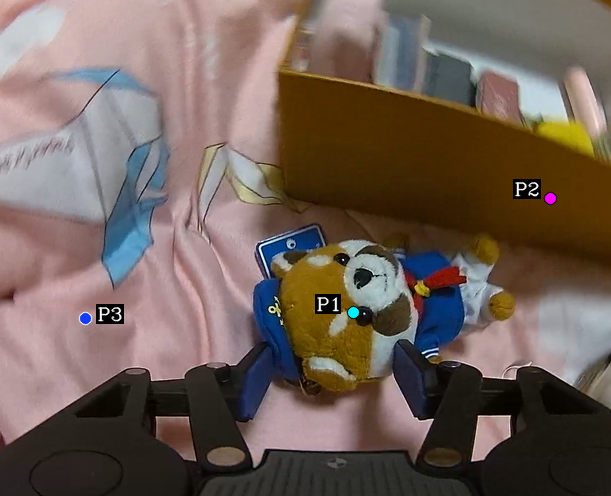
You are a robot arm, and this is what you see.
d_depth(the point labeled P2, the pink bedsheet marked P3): 2.4 cm
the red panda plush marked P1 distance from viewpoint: 14.9 cm
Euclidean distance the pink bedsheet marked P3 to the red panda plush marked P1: 11.8 cm
